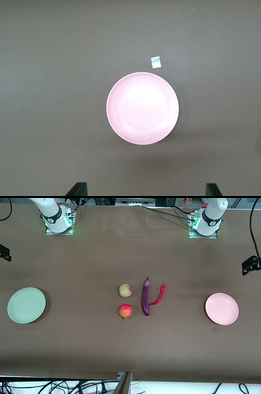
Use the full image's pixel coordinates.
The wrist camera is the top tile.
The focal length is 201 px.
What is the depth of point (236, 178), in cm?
57.7
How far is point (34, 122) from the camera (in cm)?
58.8
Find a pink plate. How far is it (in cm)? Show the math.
Location: (143, 108)
Endpoints: (106, 108), (179, 108)
Size in the image = 179 − 106 = 73 px
Physical size ≈ 19.8 cm
Depth = focal length × physical size / size in the image = 201 × 19.8 / 73 = 54.5 cm
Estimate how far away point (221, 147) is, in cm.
57.0
